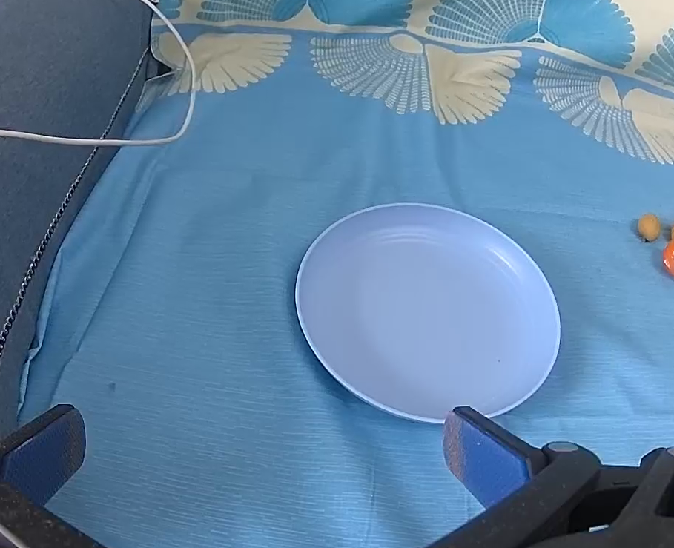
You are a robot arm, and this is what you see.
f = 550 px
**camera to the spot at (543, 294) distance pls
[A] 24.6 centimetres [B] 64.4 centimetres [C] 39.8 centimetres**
C

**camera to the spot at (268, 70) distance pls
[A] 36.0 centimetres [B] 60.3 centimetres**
B

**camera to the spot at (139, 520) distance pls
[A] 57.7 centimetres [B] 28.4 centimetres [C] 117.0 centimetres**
B

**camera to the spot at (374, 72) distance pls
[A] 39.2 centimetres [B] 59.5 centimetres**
B

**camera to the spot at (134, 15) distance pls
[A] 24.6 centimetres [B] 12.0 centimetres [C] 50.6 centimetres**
C

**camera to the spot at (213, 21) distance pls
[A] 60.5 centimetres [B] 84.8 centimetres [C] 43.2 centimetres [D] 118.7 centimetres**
A

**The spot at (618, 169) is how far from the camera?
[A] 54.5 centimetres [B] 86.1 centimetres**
A

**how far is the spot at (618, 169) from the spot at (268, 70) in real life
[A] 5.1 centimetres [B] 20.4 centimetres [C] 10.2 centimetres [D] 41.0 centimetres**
D

